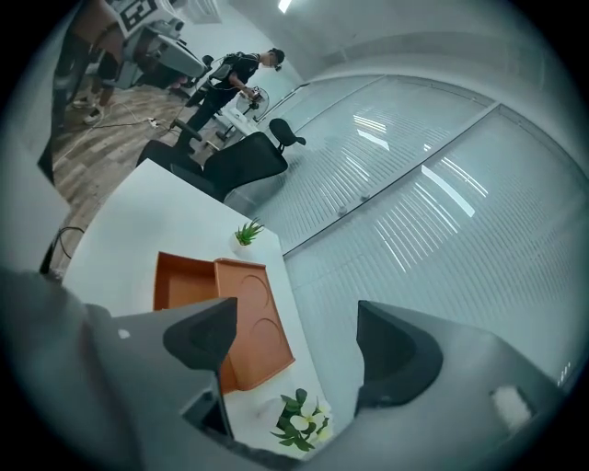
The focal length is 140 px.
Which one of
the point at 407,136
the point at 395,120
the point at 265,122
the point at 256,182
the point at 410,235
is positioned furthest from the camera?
the point at 265,122

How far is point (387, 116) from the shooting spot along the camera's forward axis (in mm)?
566

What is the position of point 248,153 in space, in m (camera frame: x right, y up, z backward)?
(-0.350, 0.601, -0.935)

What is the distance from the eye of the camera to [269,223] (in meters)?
0.832

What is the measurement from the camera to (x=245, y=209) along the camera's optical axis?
1114 mm

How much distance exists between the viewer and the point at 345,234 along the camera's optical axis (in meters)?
0.497

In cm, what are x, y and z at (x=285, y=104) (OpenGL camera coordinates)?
(-18.4, 242.4, -206.5)

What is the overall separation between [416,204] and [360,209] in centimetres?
19.8

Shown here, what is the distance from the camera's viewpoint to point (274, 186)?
0.971 metres

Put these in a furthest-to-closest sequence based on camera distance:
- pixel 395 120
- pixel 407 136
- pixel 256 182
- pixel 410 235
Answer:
pixel 256 182 → pixel 395 120 → pixel 407 136 → pixel 410 235

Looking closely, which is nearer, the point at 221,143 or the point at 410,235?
the point at 410,235

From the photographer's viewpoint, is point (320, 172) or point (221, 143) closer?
point (320, 172)

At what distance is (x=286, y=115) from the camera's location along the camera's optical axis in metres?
1.633

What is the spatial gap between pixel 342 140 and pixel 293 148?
46.9 cm

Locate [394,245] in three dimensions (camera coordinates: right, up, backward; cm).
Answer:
(30.3, -3.8, -37.4)

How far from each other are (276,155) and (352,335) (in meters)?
1.075

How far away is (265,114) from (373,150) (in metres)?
3.351

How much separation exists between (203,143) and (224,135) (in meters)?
0.420

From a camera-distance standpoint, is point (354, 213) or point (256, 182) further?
point (256, 182)

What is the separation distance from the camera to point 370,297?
1.176 feet

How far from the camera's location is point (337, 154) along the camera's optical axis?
2.291 ft

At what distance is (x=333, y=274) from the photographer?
0.462 metres

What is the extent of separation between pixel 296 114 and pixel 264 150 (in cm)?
99.4
